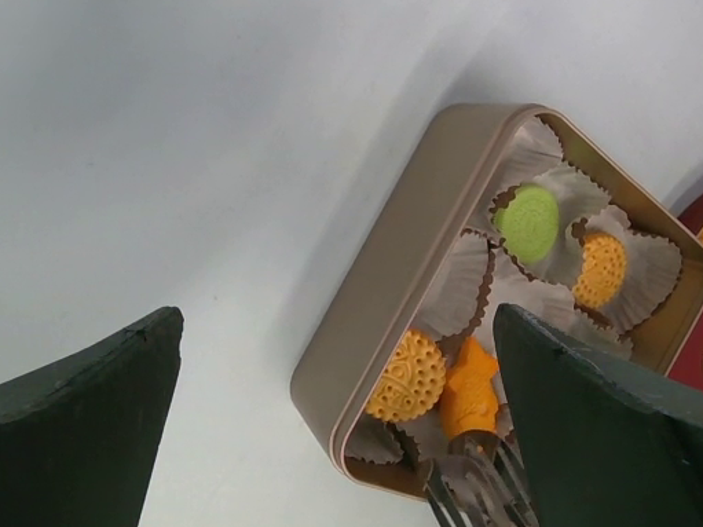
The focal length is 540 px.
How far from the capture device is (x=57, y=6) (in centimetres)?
18.7

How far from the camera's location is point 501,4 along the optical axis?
265 millimetres

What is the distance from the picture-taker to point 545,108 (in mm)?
224

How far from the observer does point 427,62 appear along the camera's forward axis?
25.6cm

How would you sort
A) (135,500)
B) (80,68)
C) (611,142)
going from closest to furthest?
(135,500) → (80,68) → (611,142)

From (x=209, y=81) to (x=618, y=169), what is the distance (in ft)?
0.612

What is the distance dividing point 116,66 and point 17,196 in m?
0.061

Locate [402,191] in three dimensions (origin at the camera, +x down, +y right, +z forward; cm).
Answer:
(-3.5, 2.5, 26.0)

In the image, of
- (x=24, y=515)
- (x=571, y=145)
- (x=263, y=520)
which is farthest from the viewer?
(x=263, y=520)

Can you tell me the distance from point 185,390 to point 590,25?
0.935 feet

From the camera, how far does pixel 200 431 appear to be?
0.844 ft

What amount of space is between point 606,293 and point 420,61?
0.611 ft

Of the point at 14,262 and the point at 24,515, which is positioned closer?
the point at 24,515

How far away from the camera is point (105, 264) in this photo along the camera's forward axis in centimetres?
21.8

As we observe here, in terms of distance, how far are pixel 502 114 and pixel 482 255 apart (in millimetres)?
79

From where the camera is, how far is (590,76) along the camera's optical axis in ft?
0.990

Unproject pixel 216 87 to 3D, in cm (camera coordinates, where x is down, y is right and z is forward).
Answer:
(-7.2, -5.5, 21.8)

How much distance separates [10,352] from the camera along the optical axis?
212 mm

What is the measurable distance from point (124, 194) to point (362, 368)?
0.120 m

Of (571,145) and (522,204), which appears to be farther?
(522,204)

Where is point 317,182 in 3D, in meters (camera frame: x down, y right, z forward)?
(-0.038, -0.016, 0.248)

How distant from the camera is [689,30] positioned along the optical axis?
12.82 inches

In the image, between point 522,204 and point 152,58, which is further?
point 522,204
